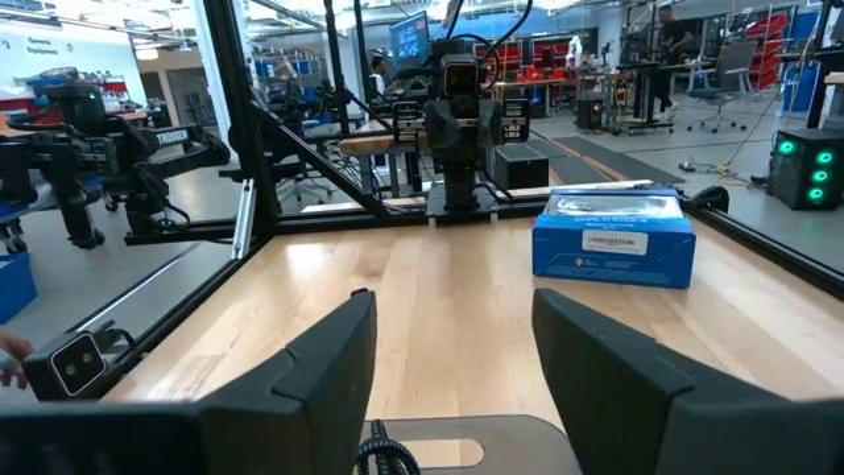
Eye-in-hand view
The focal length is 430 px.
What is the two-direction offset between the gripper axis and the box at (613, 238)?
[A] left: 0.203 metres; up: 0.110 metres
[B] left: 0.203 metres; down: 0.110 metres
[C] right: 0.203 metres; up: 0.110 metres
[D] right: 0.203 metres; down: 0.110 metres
D
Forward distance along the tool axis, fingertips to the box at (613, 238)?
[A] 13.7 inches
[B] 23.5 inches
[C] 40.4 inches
A
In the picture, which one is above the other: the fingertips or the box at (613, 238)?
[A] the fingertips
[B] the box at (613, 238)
B
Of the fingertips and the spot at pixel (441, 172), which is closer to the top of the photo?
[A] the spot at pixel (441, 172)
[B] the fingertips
A
